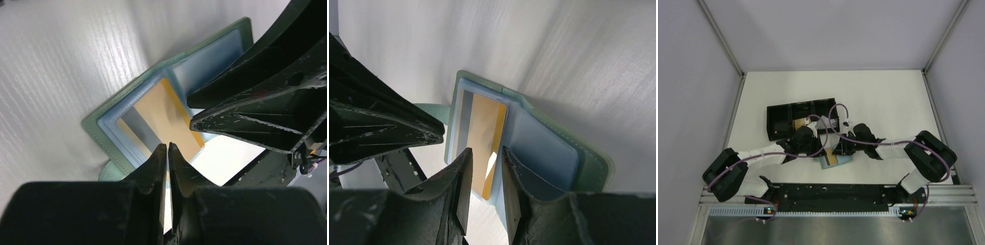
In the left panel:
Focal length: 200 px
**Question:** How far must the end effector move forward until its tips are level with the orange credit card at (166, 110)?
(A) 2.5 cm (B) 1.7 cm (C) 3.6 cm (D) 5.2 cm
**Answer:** C

